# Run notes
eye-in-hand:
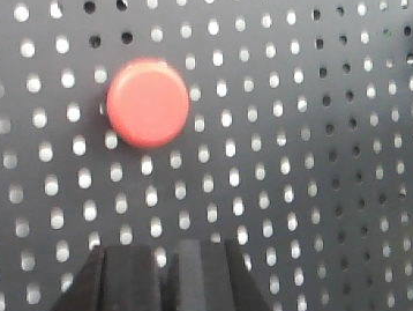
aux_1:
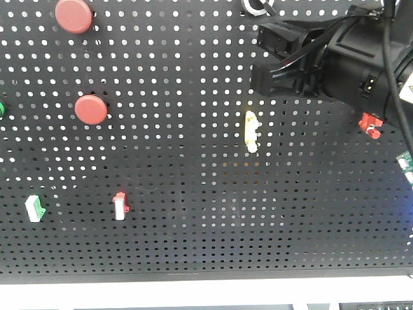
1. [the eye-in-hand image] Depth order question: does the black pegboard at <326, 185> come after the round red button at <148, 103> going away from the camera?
Yes.
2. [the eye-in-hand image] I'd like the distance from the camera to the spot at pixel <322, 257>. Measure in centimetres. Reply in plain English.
The spot at pixel <322, 257> is at a depth of 33.2 centimetres.
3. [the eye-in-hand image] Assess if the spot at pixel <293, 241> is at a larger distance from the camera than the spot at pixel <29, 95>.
Yes.
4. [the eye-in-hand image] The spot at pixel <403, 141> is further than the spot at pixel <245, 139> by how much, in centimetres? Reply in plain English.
Relative to the camera, the spot at pixel <403, 141> is deeper than the spot at pixel <245, 139> by 5.2 centimetres.
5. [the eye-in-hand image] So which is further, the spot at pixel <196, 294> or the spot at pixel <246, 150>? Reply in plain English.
For the spot at pixel <196, 294> versus the spot at pixel <246, 150>, the deeper object is the spot at pixel <246, 150>.
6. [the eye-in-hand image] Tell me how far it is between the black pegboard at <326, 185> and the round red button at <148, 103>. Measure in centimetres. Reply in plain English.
A string stretched from the black pegboard at <326, 185> to the round red button at <148, 103> would measure 12.7 centimetres.
